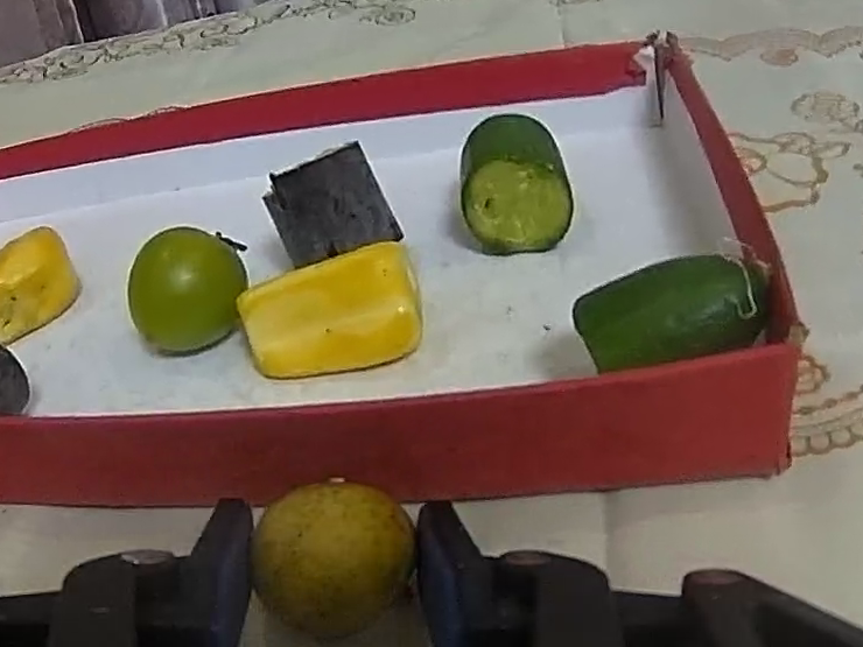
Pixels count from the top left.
Which one is more distant from the lens: the tray or the yellow chunk seen at (349, 313)?
[1] the tray [2] the yellow chunk
-> [2] the yellow chunk
Tell me the distance from the viewpoint to the green round fruit seen at (187, 276).
[1] 24.4 centimeters [2] 17.0 centimeters
-> [1] 24.4 centimeters
Looking at the picture, what's the actual width of the yellow chunk seen at (349, 313)?
[1] 1.4 centimeters [2] 2.9 centimeters
-> [2] 2.9 centimeters
What width must the gripper clear to close on the green round fruit seen at (187, 276)?
[1] 3.2 centimeters [2] 2.0 centimeters [3] 5.4 centimeters [4] 1.2 centimeters
-> [1] 3.2 centimeters
Please report the distance between the lens and the yellow round fruit seen at (336, 544).
[1] 7.5 centimeters [2] 4.2 centimeters [3] 13.2 centimeters [4] 23.3 centimeters
-> [3] 13.2 centimeters
